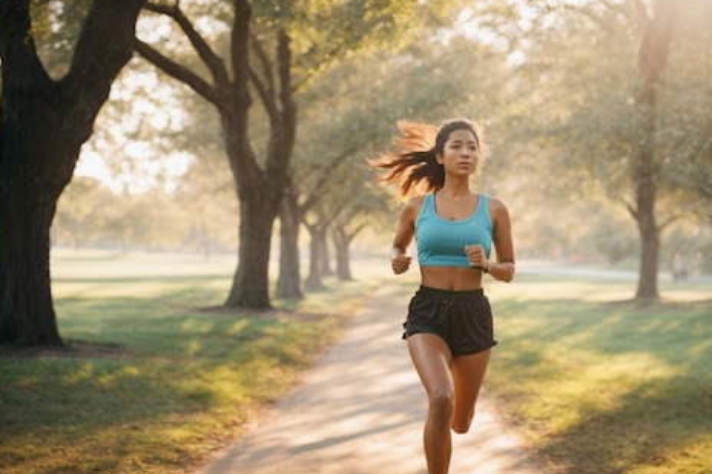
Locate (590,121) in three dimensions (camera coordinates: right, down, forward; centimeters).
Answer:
(682, -335, 2167)

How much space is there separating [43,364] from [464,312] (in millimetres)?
7103

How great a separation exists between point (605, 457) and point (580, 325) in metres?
12.3

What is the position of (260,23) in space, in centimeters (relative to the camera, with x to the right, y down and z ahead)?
(-229, -510, 1820)

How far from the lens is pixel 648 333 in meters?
16.5

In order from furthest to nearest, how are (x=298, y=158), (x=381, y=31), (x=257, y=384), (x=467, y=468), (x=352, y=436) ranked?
1. (x=298, y=158)
2. (x=381, y=31)
3. (x=257, y=384)
4. (x=352, y=436)
5. (x=467, y=468)

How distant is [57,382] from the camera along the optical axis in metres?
9.10

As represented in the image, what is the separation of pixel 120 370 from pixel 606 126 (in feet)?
51.2

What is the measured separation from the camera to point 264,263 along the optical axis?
20148 mm

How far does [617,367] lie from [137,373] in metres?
7.28

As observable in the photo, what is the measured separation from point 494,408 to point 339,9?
11.4 metres

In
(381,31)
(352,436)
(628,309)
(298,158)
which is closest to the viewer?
(352,436)

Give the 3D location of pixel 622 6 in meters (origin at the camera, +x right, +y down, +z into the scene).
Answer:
(8.54, -7.39, 23.81)

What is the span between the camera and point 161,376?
32.8ft

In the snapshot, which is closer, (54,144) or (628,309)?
(54,144)

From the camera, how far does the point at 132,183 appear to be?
112 ft

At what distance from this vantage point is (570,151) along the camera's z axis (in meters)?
23.0

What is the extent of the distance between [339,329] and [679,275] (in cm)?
3289

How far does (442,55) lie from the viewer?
27605 millimetres

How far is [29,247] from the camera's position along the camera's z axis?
36.7 ft

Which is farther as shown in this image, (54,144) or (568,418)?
(54,144)

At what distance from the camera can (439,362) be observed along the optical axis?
4.69 metres

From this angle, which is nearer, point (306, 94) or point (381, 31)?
point (381, 31)
